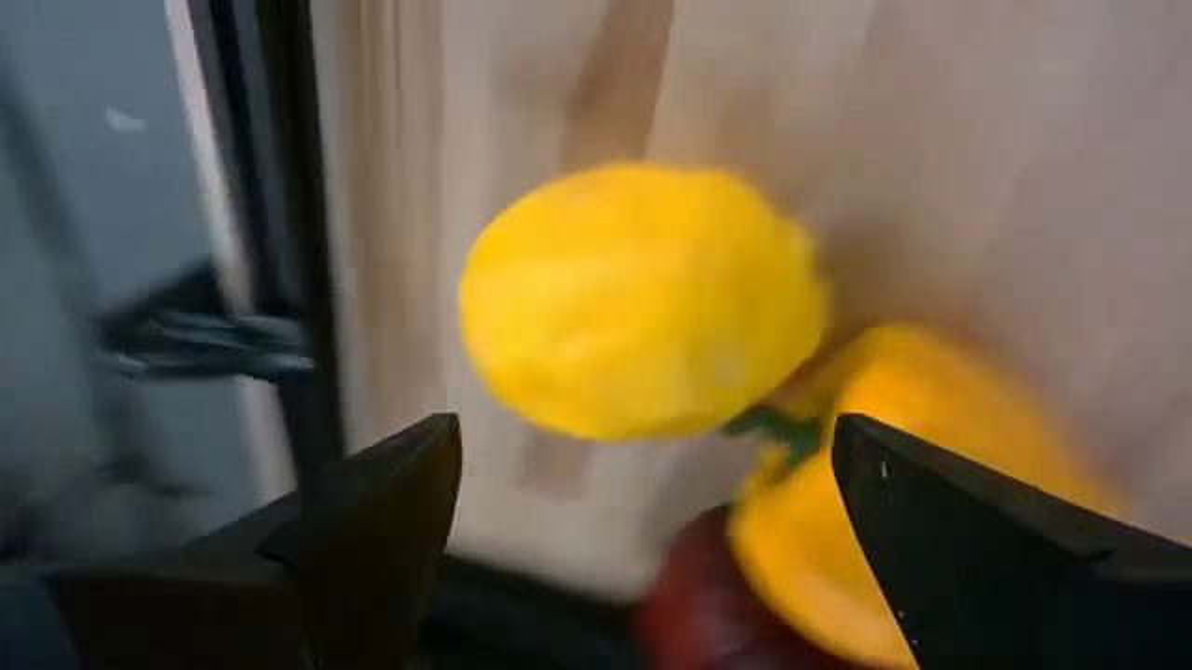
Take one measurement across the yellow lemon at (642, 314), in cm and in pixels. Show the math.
Actual size ≈ 5.5 cm
Endpoints: (642, 164), (642, 436)
Apparent size = 436 - 164 = 272 px
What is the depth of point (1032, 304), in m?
0.150
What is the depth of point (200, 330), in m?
0.184
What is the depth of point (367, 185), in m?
0.176
